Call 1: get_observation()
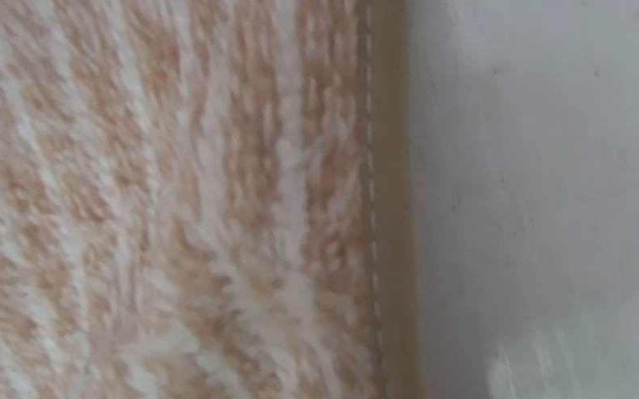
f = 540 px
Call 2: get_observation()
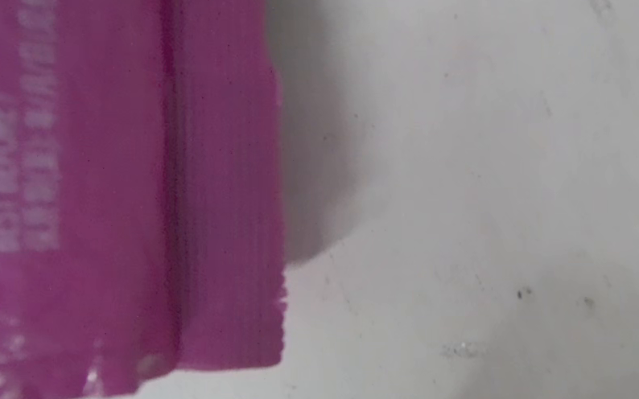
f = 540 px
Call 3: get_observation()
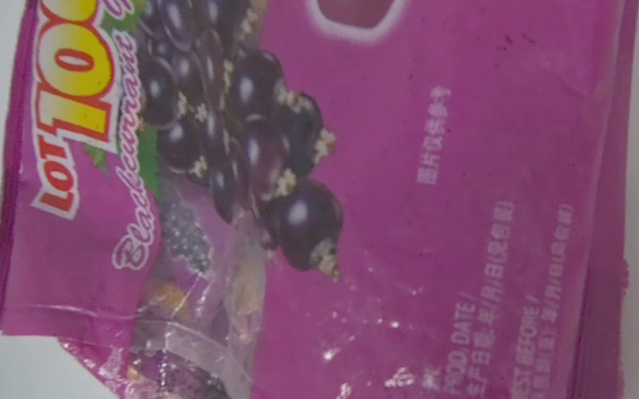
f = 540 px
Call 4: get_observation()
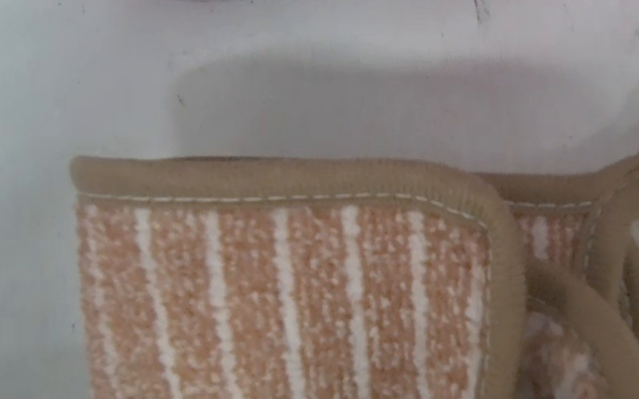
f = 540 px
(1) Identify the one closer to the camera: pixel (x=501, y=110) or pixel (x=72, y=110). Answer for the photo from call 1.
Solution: pixel (x=501, y=110)
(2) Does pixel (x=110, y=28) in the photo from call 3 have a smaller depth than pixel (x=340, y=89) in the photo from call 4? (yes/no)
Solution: no
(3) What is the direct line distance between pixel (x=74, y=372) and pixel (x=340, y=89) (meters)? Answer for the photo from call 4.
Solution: 0.114 m
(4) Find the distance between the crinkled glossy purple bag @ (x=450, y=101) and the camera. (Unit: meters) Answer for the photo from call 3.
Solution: 0.094 m
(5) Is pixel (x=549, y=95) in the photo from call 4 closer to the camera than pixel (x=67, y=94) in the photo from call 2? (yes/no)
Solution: no
